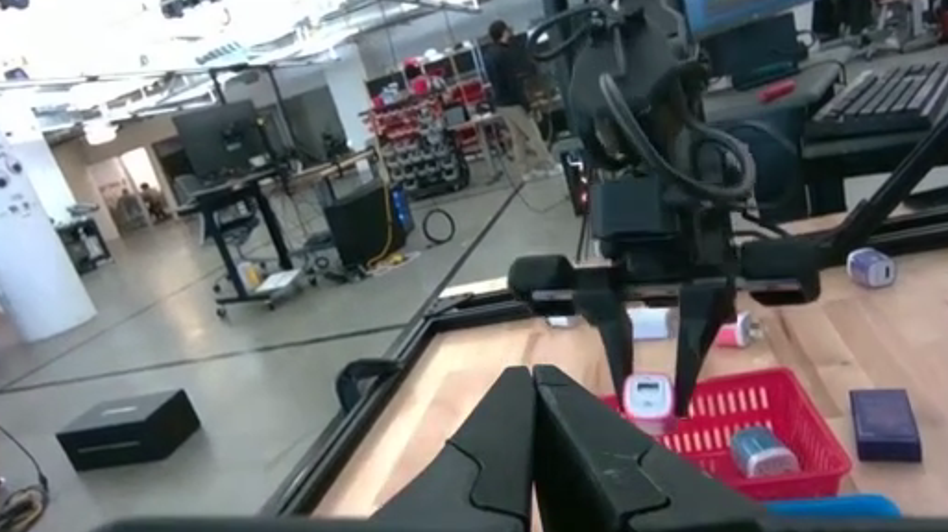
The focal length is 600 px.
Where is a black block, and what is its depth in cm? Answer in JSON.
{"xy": [132, 429], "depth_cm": 259.9}
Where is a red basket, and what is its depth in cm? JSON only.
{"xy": [760, 398], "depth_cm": 41.7}
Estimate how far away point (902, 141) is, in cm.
81.6
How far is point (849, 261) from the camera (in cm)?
61.6
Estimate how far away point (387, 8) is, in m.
5.065
